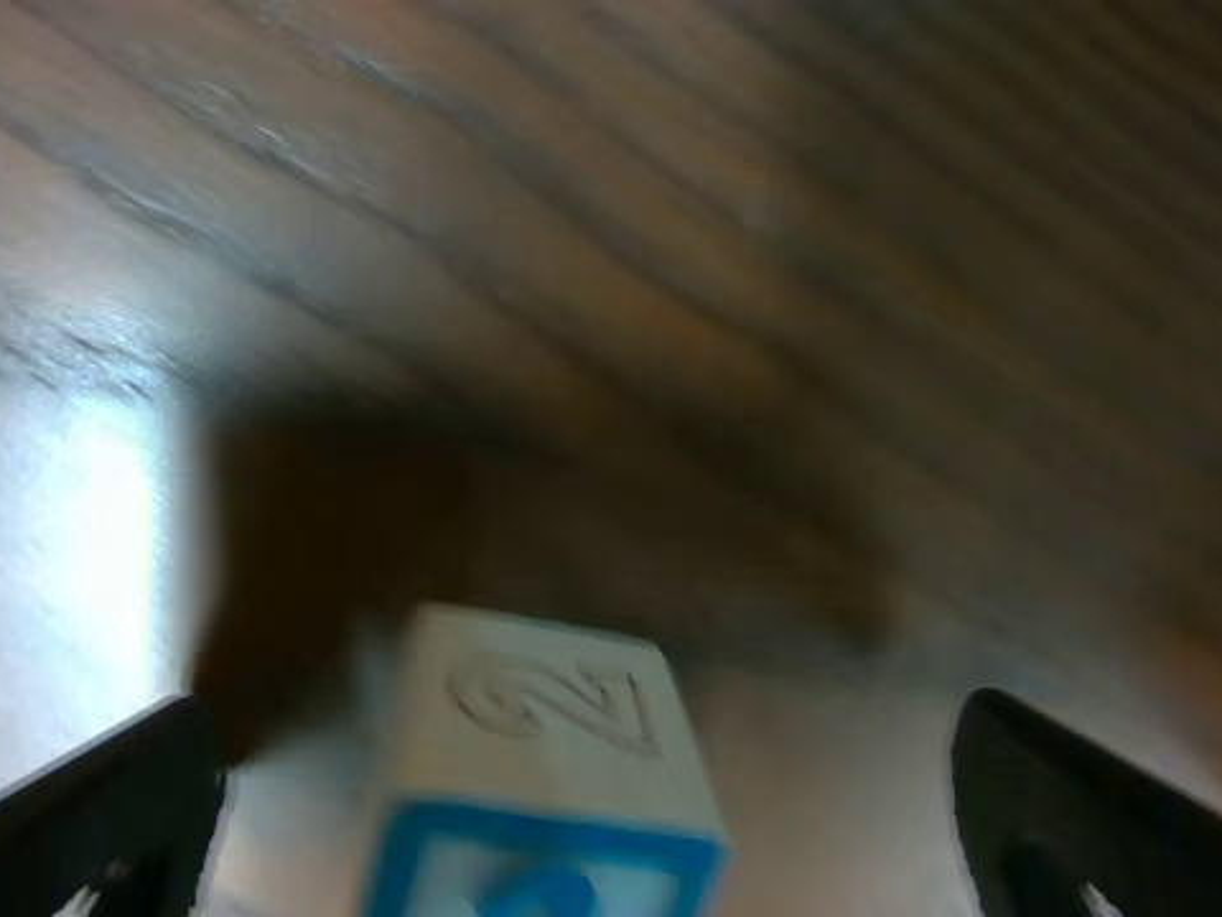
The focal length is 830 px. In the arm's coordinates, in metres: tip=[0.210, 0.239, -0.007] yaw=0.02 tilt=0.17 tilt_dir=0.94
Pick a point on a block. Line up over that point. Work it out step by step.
Block: at (548, 806)
Spot straight below the gripper: (565, 723)
Error right in the image ≈ -0.005 m
Error up in the image ≈ 0.014 m, after correcting for the viewing angle (in raw pixels, the point is below the landing spot)
Image right, in the arm's axes = (cos(yaw), sin(yaw)) = (cos(0.02), sin(0.02)) = (1.000, 0.020)
Image up, in the arm's axes = (-sin(yaw), cos(yaw)) = (-0.020, 1.000)
Move = error right × image right + error up × image up = -0.005 × (1.000, 0.020) + 0.014 × (-0.020, 1.000) = (-0.005, 0.014) m
Goal = tip + move = (0.210, 0.239) + (-0.005, 0.014) = (0.205, 0.253) m
Distance to move = √((-0.005)² + 0.014²) = 0.015 m
Lined up before moving (within 0.02 m)? 0.015 < 0.02, so yes
